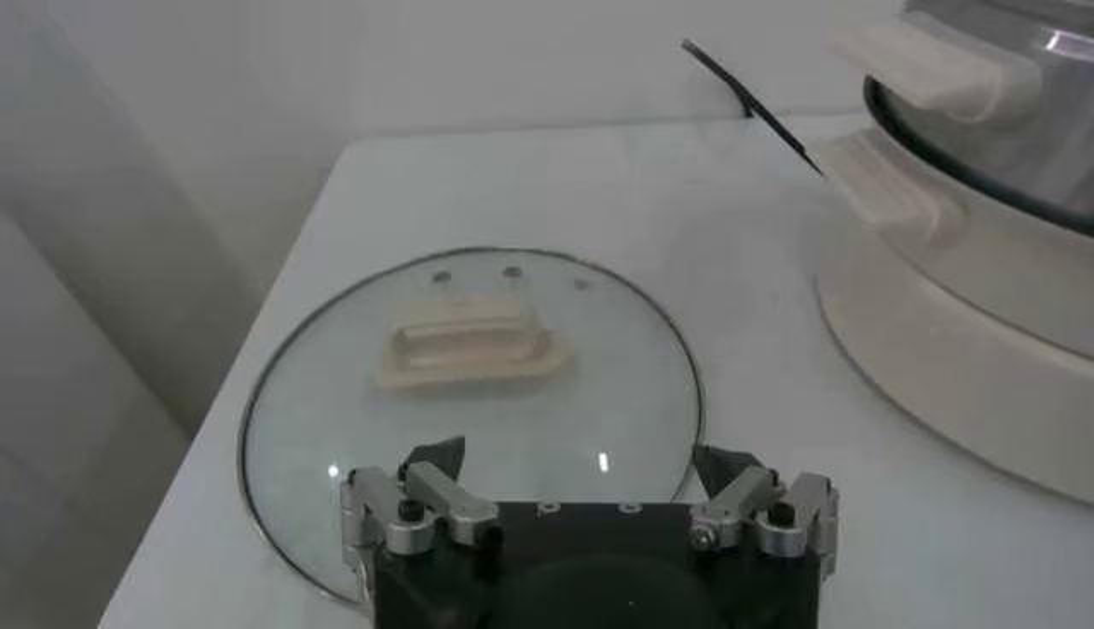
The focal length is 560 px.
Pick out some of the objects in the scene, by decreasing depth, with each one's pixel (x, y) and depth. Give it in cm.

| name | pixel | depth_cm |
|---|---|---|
| glass pot lid | [561, 380] | 35.9 |
| beige electric pot | [961, 282] | 27.5 |

